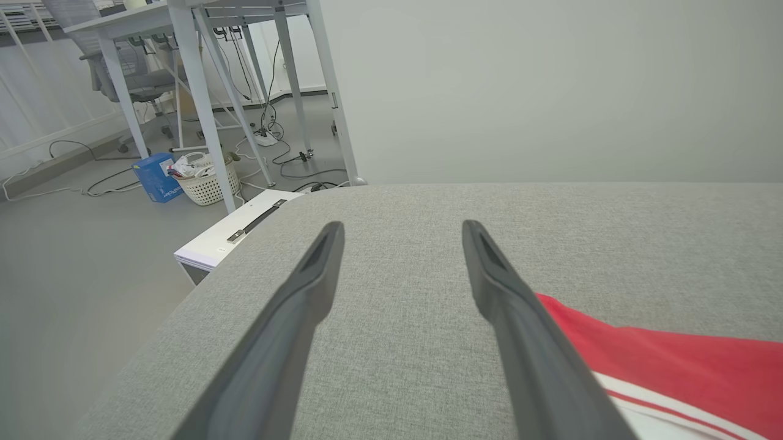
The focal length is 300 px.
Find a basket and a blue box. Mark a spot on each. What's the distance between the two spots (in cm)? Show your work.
Basket: pixel (199, 187), depth ~ 132.0 cm
Blue box: pixel (161, 185), depth ~ 144.1 cm
Difference across the image ~ 27.4 cm
Depth difference = 144.1 - 132.0 = 12.1 cm
Straight-line distance = sqrt(difference across the image**2 + depth difference**2) = sqrt(27.4**2 + 12.1**2) = 30.0 cm
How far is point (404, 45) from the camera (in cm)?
57.0
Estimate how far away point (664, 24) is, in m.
0.44
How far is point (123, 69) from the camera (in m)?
2.05
